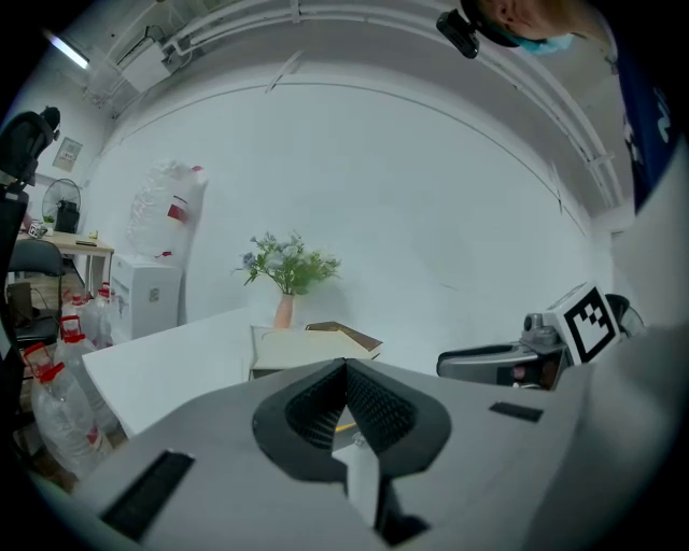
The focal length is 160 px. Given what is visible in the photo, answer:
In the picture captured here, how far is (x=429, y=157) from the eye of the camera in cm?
68.3

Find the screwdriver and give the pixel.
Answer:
(342, 425)

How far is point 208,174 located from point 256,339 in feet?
3.29

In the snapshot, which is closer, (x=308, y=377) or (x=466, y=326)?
(x=308, y=377)

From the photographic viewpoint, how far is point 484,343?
68.2 centimetres

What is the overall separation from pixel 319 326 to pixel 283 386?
1.621 ft

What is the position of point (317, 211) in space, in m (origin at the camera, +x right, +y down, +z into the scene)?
(-0.121, -0.286, 0.673)

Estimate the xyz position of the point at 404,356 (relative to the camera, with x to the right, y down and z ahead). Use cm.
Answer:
(22.1, 29.8, 55.0)

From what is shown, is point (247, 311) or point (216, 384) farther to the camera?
point (247, 311)

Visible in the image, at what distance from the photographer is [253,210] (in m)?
0.67

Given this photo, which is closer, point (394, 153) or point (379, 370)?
point (379, 370)

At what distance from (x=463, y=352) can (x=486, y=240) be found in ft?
2.74

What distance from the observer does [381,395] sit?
0.07m

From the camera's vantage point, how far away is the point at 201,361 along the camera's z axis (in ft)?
0.81

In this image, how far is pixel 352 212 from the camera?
675 millimetres

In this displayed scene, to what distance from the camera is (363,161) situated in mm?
678

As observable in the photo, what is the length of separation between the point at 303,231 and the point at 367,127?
67.5 cm

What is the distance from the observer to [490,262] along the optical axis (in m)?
0.69
